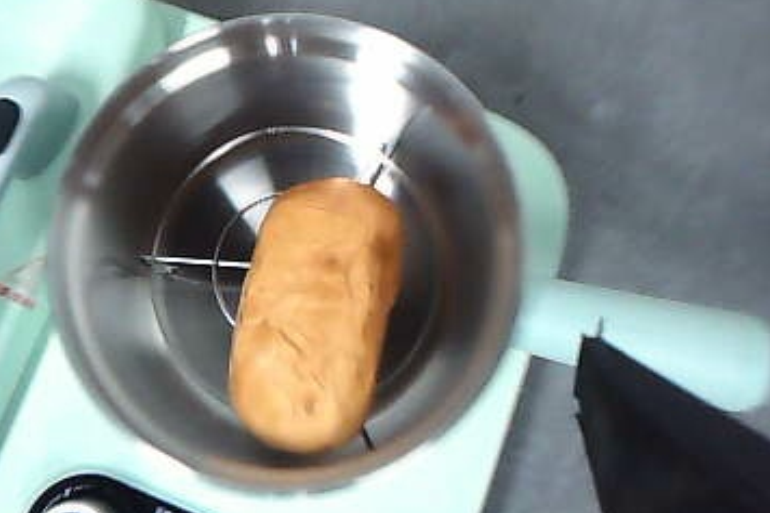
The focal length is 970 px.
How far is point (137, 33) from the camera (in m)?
0.391
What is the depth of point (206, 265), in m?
0.350
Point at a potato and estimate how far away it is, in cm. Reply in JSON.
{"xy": [321, 288], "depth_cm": 30.4}
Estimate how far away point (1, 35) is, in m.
0.391
